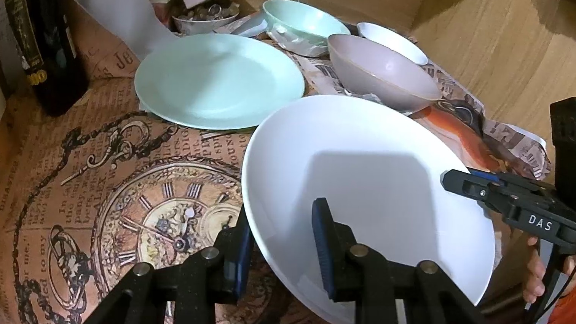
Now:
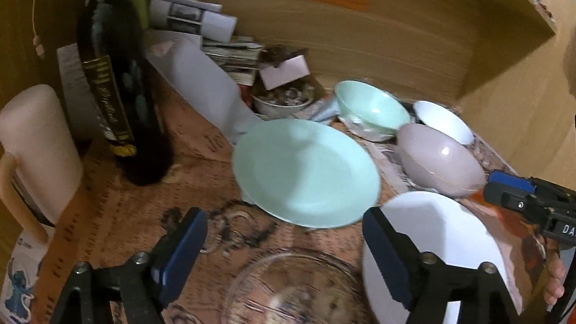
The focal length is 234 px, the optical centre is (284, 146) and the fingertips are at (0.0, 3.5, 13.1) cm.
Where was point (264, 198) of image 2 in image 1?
[162, 106]
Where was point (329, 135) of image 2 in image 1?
[252, 47]
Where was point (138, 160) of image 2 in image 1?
[52, 89]
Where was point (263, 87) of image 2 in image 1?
[184, 6]
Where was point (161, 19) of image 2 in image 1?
out of view
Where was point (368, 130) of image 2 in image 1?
[297, 40]
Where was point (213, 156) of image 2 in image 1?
[121, 73]
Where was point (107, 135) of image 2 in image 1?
[23, 66]
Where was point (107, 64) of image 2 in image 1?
out of view
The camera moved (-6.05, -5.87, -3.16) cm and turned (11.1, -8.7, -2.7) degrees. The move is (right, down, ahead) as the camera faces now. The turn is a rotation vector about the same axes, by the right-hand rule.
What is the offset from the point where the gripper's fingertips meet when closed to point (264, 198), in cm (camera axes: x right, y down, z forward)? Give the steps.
Same point in image 1: (162, 106)
Lens distortion: too large to triangulate
Depth ≈ 24.2 cm
Right of the camera = (x - centre x) × depth / focal length = (264 - 284) × 24.2 / 234 = -2.1 cm
Down from the camera = (y - centre y) × depth / focal length = (198 - 146) × 24.2 / 234 = 5.4 cm
From the fingertips = (right, down, depth) - fingertips = (-2.1, 5.4, 24.2) - (0.0, 3.5, 13.1) = (-2.1, 1.9, 11.1) cm
Is that point where the fingertips would close? no
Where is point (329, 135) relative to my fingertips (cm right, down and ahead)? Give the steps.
Same point in image 1: (252, 47)
Lens distortion: too large to triangulate
Depth ≈ 34.9 cm
Right of the camera = (x - centre x) × depth / focal length = (329 - 284) × 34.9 / 234 = 6.7 cm
Down from the camera = (y - centre y) × depth / focal length = (135 - 146) × 34.9 / 234 = -1.6 cm
From the fingertips = (right, down, depth) - fingertips = (6.7, -1.6, 34.9) - (0.0, 3.5, 13.1) = (6.7, -5.1, 21.8) cm
Is that point where the fingertips would close? no
